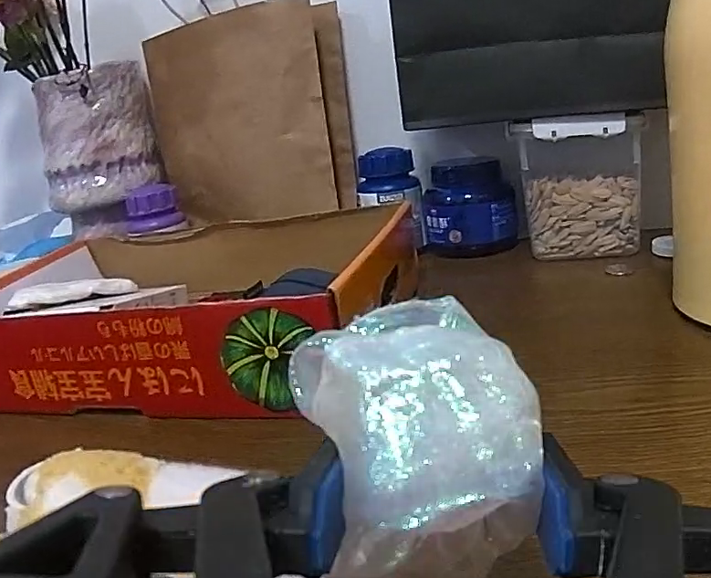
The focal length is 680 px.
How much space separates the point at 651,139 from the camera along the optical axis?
59.3 centimetres

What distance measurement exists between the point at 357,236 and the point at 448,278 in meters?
0.08

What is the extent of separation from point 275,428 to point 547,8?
38.3 cm

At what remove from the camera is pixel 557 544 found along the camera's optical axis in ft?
0.32

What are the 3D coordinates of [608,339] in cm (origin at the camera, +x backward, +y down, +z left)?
(-40.2, 3.2, -15.7)

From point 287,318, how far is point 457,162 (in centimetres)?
34.9

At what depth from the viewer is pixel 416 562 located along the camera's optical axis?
11.5cm

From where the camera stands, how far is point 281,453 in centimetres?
33.4

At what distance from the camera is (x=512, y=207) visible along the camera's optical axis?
2.014 ft

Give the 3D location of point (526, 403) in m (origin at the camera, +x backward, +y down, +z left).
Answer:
(-0.123, 0.021, -0.032)

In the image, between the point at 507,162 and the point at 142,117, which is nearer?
the point at 507,162

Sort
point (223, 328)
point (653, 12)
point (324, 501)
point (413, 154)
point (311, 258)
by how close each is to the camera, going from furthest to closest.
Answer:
point (413, 154) > point (311, 258) > point (653, 12) > point (223, 328) > point (324, 501)

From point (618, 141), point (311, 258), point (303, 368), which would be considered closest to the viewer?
point (303, 368)

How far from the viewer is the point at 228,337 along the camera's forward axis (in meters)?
0.36

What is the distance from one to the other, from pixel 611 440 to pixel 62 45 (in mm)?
696

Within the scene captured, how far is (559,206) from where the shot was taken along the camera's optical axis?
552 millimetres

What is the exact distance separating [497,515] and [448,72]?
1.565 feet

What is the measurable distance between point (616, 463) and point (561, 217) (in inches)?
12.46

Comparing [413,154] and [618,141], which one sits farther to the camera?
[413,154]

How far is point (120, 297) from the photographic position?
52.6cm

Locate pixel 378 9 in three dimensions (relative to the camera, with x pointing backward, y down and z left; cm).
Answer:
(-64.6, -28.2, -1.8)

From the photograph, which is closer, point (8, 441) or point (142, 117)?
point (8, 441)

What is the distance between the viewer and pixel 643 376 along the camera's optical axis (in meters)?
0.35
